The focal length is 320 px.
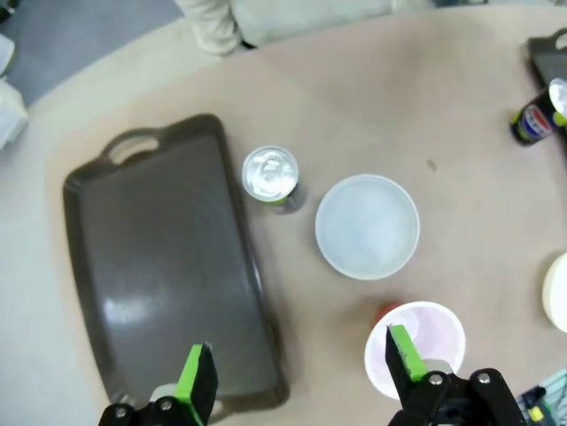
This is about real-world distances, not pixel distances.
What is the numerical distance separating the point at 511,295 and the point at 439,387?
1.390ft

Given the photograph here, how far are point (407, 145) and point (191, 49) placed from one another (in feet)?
3.674

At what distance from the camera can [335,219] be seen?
1.252 feet

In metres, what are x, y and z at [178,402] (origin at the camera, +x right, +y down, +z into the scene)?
(-0.033, 0.061, 0.092)

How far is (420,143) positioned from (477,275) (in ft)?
0.663

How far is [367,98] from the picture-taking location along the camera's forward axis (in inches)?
15.98

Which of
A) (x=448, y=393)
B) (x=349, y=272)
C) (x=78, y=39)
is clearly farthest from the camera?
(x=78, y=39)

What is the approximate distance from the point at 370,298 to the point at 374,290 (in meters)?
0.011

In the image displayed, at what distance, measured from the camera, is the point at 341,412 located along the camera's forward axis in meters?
0.378

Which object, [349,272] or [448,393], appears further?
[349,272]

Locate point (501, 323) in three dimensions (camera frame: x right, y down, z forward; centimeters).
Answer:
(33.5, 15.3, 37.8)

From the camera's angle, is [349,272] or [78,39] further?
[78,39]

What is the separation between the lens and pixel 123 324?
15.10 inches

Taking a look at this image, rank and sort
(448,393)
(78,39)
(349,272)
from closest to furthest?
1. (448,393)
2. (349,272)
3. (78,39)

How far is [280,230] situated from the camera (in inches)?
15.56

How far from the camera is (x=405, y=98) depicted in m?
0.406

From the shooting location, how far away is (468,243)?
1.278ft

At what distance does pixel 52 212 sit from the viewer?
1.341ft

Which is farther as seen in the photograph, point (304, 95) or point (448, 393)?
point (304, 95)

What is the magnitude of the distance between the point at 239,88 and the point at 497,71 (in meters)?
0.414

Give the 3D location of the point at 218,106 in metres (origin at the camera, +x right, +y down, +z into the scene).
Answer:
(-0.078, -0.152, 0.408)

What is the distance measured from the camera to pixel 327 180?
398 mm

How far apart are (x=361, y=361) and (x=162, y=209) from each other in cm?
32.3
